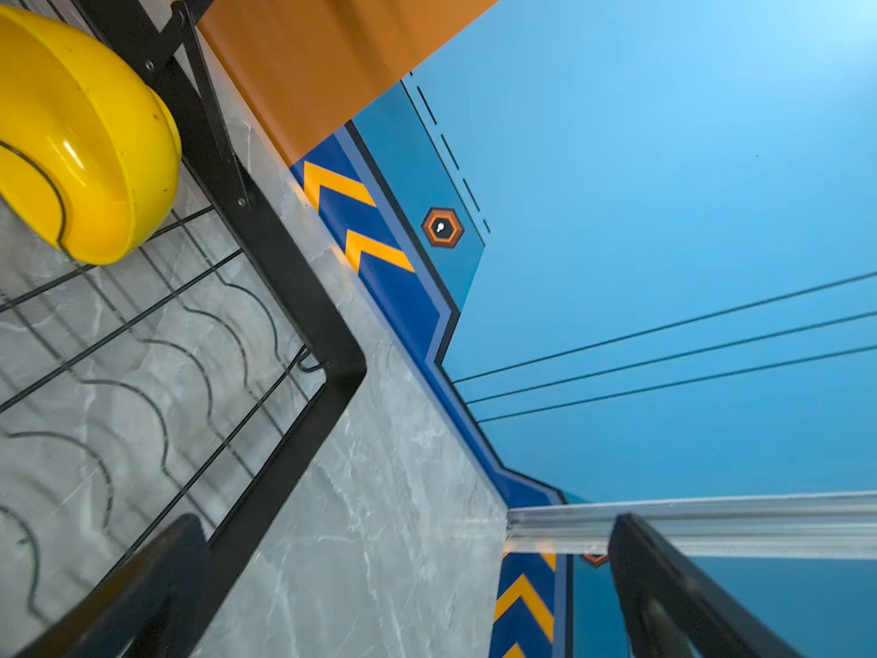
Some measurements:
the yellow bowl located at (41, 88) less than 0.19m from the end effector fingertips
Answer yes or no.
No
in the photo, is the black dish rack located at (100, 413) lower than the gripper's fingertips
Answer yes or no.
No.
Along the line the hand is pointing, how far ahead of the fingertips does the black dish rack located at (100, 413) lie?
0.116m or so.
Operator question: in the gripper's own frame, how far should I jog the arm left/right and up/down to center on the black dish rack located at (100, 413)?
The gripper should go 0.175m to the left and 0.064m down.
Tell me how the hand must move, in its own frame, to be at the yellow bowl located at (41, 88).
In the tool frame, the offset from the fingertips to the yellow bowl located at (41, 88) is 0.192m to the left, 0.090m up and 0.174m forward.
